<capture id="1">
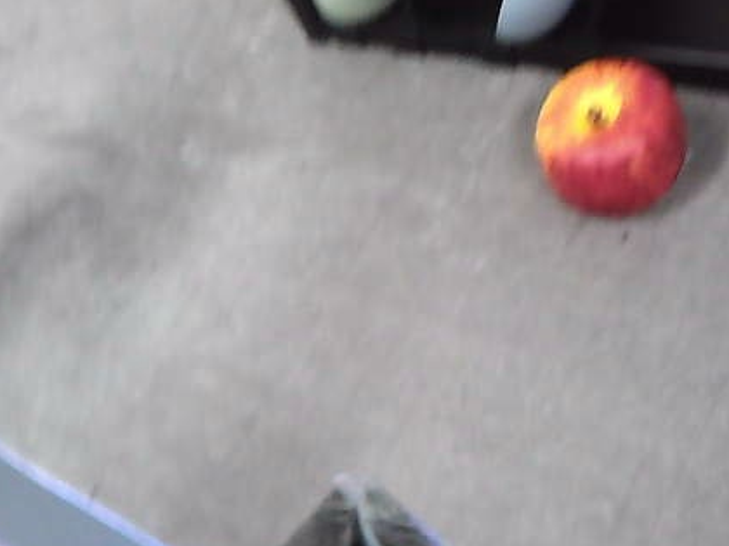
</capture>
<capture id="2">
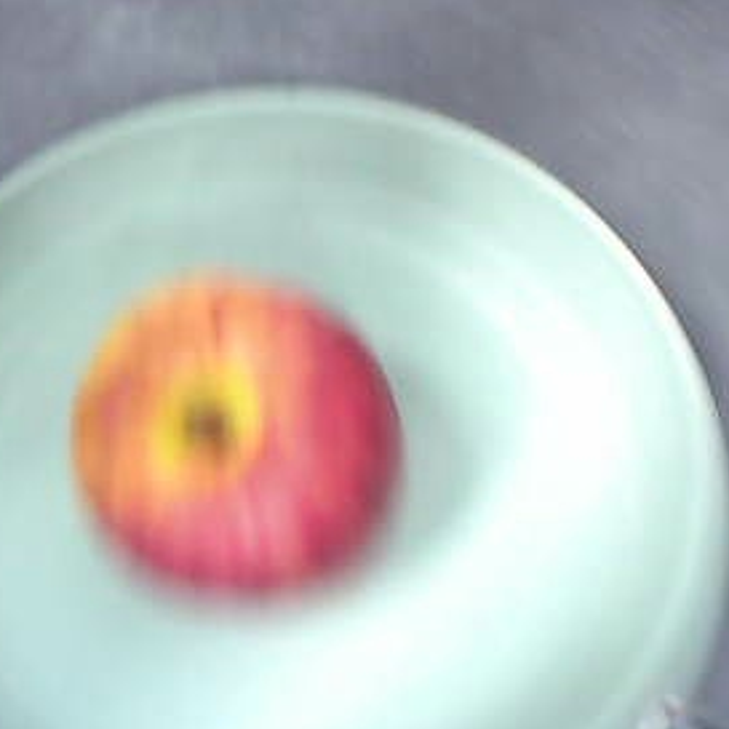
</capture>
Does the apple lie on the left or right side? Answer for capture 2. left
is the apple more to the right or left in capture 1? right
